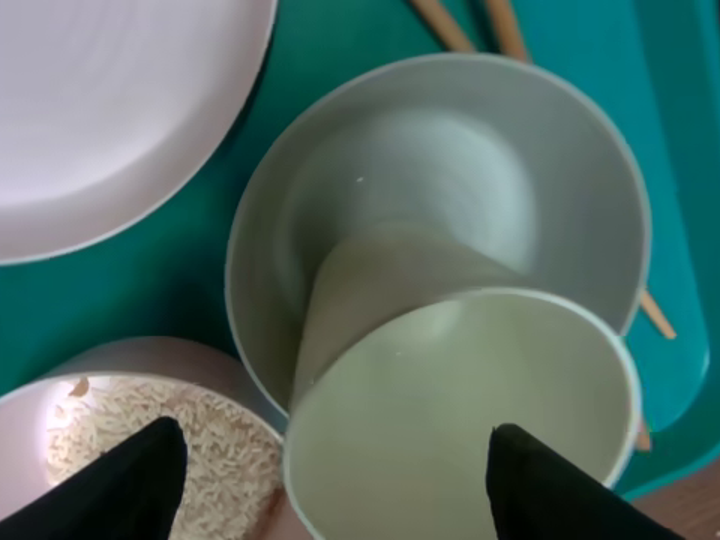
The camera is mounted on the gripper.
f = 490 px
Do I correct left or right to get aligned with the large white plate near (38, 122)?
left
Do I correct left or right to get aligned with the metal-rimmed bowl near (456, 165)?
right
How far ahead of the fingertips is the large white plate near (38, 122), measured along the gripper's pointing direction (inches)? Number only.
3.4
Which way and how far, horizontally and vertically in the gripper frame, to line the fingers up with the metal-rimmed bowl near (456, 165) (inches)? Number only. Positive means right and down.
1.6, -1.3
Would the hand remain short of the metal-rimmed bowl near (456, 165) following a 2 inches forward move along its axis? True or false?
true
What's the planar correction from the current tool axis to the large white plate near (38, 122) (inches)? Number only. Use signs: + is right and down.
-3.7, -1.9
